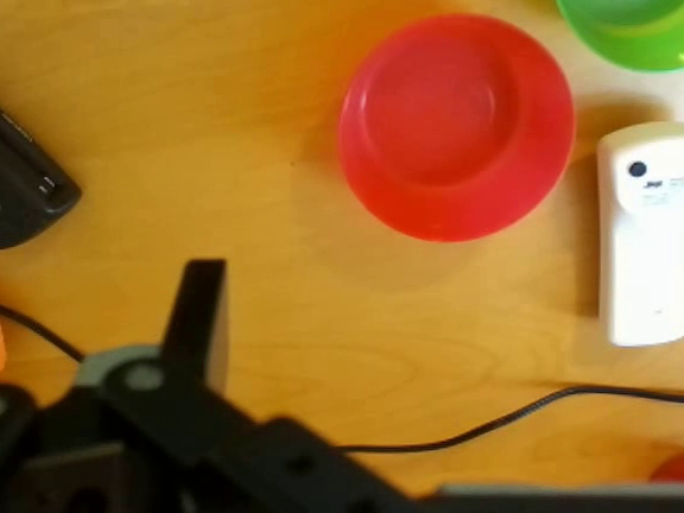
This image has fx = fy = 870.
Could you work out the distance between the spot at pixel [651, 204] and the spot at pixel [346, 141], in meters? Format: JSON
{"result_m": 0.166}
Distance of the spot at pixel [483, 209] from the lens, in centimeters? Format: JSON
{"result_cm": 47.9}
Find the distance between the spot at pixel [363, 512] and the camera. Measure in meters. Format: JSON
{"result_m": 0.086}
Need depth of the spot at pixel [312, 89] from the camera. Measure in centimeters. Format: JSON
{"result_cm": 47.4}
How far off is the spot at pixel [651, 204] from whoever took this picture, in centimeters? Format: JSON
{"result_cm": 47.1}
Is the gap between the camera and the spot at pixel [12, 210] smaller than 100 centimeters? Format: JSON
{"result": true}
